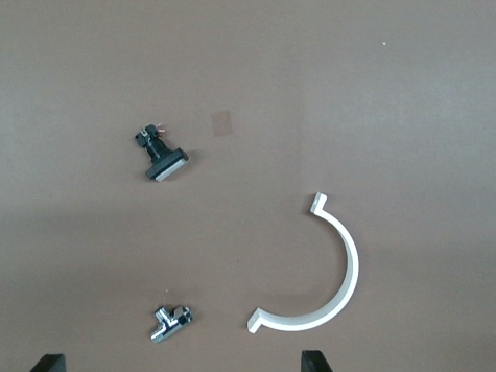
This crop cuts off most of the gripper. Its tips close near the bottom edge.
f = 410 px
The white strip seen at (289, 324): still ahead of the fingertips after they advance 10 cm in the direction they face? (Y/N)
Y
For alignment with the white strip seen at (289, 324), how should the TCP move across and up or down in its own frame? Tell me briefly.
The gripper should go 10.9 cm right and 11.4 cm down.
